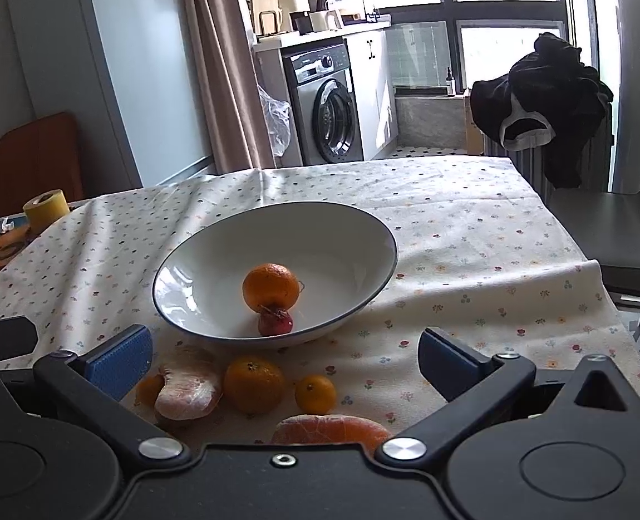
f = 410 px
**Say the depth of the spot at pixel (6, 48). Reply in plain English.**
The spot at pixel (6, 48) sits about 102.3 cm away.

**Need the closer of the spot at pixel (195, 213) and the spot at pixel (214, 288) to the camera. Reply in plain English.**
the spot at pixel (214, 288)

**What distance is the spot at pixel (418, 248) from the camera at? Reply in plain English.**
The spot at pixel (418, 248) sits about 39.3 cm away.

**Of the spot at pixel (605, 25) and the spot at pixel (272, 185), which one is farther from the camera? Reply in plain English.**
the spot at pixel (605, 25)

